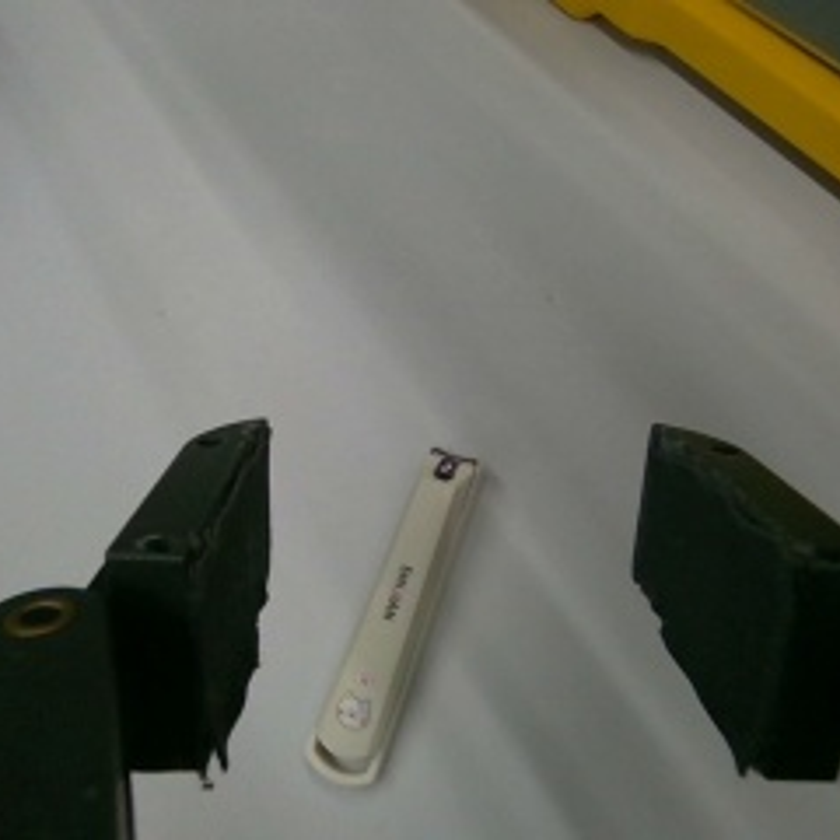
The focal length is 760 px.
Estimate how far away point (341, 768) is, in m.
0.155
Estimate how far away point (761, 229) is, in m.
0.196
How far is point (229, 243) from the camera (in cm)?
22.2
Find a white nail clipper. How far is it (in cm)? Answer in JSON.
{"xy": [400, 614], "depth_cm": 15.9}
